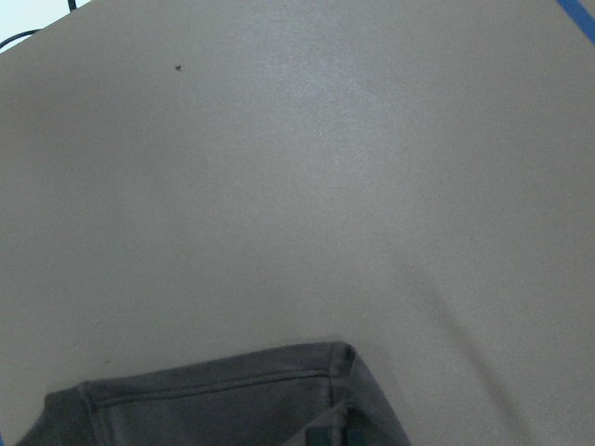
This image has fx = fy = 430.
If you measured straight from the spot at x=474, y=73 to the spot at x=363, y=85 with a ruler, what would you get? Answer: About 6.3 cm.
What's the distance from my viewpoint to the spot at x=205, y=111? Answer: About 26.4 cm.
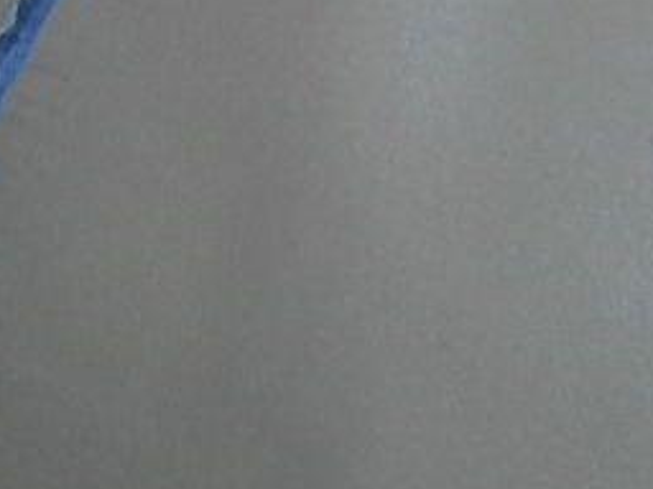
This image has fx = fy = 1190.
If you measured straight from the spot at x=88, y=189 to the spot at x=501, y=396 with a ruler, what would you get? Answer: About 9.2 cm.
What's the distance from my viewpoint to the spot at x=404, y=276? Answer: About 24.3 cm.
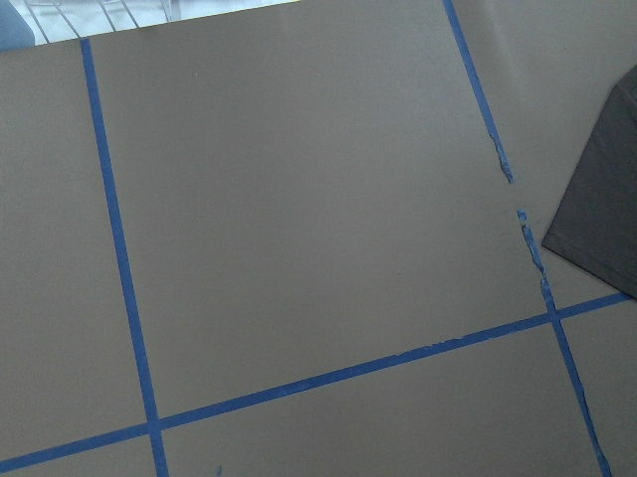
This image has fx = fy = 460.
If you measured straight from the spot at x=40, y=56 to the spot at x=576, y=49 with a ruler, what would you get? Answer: About 59.2 cm.
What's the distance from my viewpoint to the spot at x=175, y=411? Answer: About 42.5 cm.
